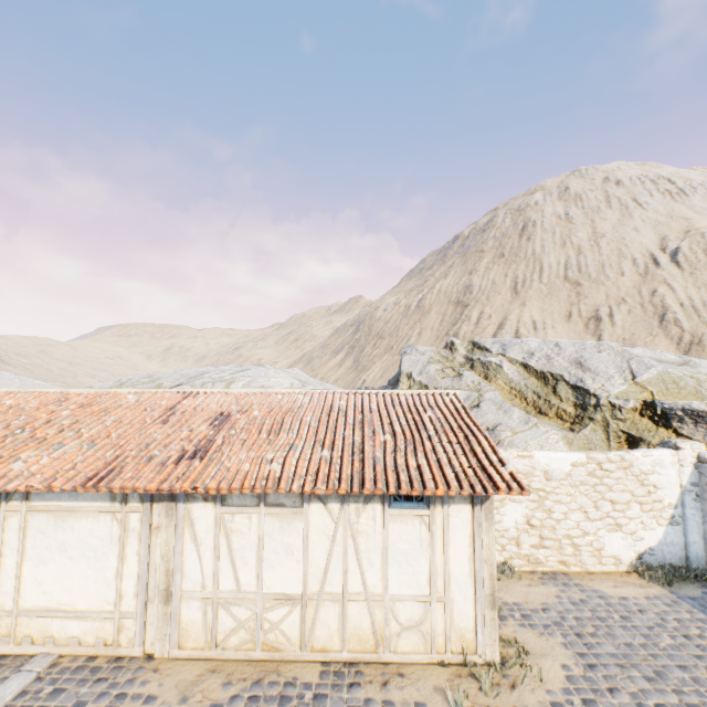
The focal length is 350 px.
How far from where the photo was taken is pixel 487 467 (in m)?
5.89

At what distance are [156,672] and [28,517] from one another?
3.52 meters

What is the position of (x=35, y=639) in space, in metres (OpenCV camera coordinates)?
(-5.55, 4.99, 6.17)

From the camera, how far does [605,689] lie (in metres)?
5.46

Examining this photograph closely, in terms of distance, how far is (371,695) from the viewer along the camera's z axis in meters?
5.35

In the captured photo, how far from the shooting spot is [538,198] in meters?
64.1

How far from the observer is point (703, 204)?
49.1 m

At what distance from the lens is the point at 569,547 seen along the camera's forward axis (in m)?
9.09

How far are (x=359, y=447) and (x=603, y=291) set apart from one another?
42337 millimetres

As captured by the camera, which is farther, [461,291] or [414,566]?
[461,291]

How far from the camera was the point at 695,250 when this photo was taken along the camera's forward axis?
37656mm

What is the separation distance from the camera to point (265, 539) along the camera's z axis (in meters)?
6.23

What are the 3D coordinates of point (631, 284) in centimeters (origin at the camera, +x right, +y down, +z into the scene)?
(2942, -731, 3744)

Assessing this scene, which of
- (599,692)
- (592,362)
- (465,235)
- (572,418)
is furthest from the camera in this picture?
(465,235)

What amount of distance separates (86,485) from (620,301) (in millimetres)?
44069

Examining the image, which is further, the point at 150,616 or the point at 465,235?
the point at 465,235

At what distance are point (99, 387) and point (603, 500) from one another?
75.7 feet

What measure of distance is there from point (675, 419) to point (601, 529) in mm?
4313

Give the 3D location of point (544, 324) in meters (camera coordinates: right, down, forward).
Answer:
(20.00, -3.07, 37.09)

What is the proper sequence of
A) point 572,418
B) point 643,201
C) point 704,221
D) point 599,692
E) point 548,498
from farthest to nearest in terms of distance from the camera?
point 643,201, point 704,221, point 572,418, point 548,498, point 599,692

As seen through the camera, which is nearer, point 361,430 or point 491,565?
point 491,565

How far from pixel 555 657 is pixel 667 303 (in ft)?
123

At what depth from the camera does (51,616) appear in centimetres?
617
